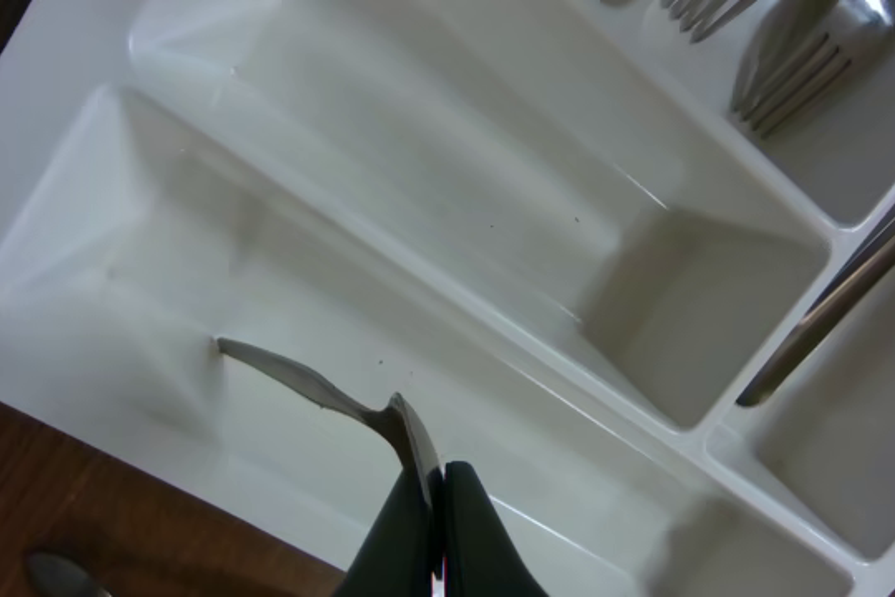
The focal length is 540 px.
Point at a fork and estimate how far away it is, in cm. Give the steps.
Location: (836, 50)
Edges: (804, 35), (842, 83)
Size in the image = √((842 − 804)² + (83 − 35)²) = 61 px
Physical size ≈ 2.3 cm
Depth = focal length × physical size ÷ size in the image = 540 × 2.3 ÷ 61 = 20.4 cm
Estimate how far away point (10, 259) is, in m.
0.136
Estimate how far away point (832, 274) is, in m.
0.168
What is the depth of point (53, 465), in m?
0.197
